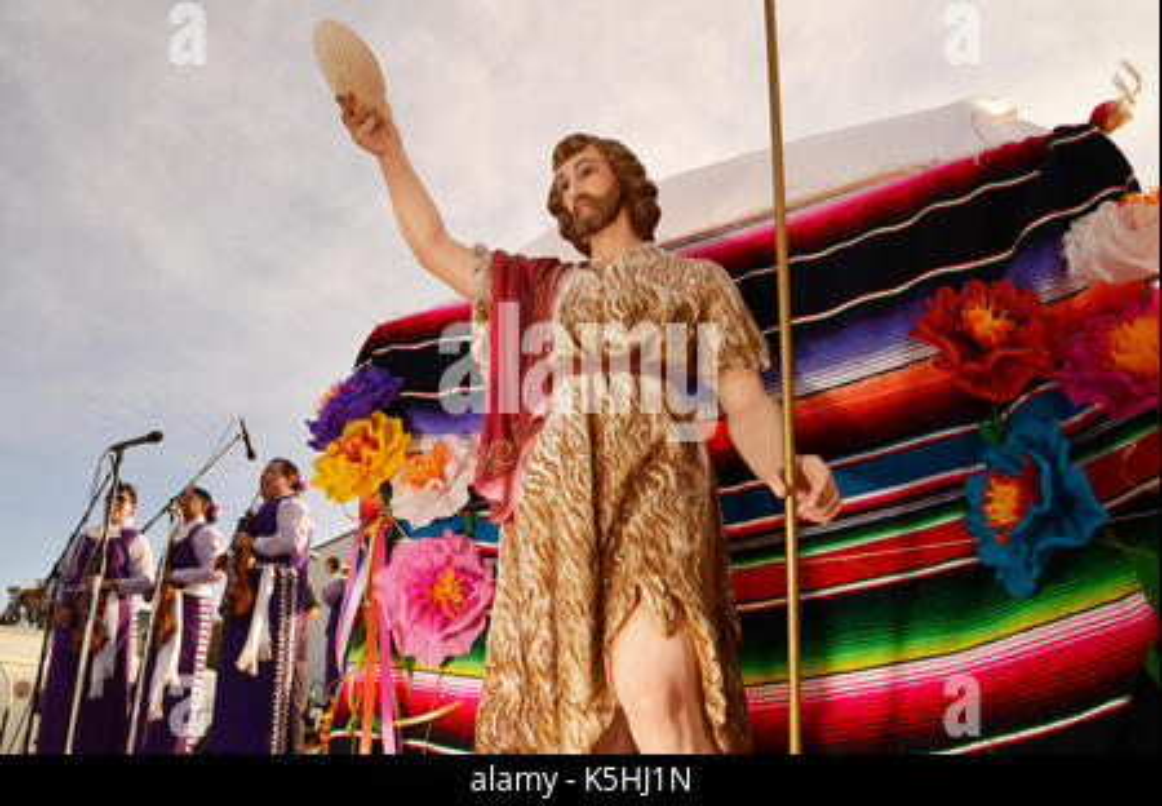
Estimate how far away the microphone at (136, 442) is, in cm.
294.5
